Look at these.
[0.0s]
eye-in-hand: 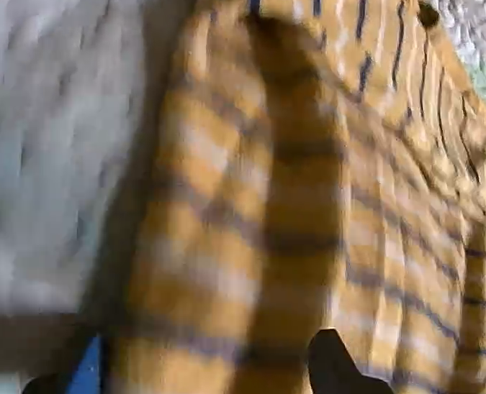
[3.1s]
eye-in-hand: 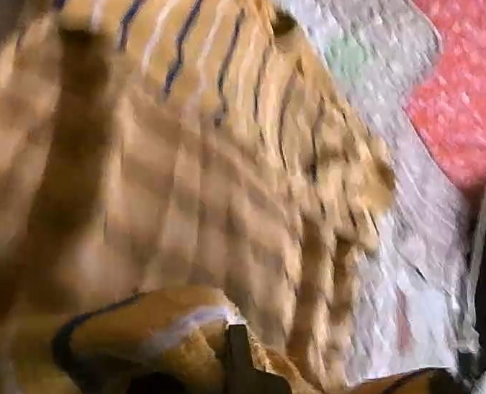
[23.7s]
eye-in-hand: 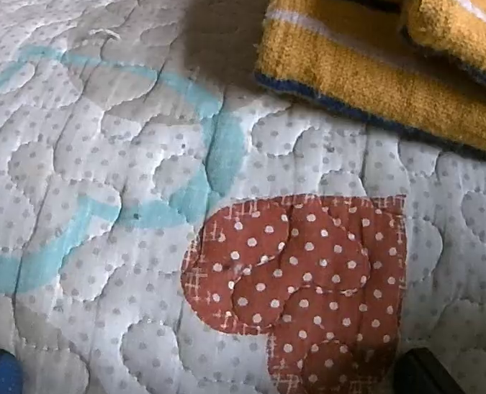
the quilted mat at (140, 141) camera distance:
123 mm
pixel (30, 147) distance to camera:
120 mm
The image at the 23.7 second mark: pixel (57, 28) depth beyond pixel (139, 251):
44 mm
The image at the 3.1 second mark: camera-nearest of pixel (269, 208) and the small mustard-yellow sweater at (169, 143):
the small mustard-yellow sweater at (169, 143)
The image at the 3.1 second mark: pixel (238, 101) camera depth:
325 mm
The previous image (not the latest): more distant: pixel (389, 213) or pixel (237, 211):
pixel (389, 213)
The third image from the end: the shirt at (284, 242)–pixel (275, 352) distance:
38 mm
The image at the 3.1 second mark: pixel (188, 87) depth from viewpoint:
282 mm
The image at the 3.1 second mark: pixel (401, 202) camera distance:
603 mm
